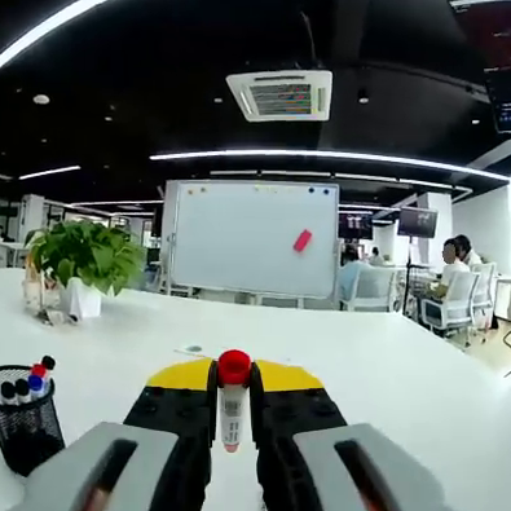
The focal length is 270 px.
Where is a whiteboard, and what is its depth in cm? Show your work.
Pixel: (238, 229)
Edge pixels: (174, 234), (336, 241)
Apparent size = √((336 - 174)² + (241 - 234)²) = 162 px
Actual size ≈ 88.2 cm
Distance from the camera = focal length × actual size / apparent size = 270 × 88.2 / 162 = 147.0 cm
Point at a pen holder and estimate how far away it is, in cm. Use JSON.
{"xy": [26, 427], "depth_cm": 14.8}
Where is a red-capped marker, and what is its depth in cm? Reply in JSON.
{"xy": [233, 362], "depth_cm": 10.7}
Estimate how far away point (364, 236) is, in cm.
307.5
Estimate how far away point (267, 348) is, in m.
0.626
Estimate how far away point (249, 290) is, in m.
1.420
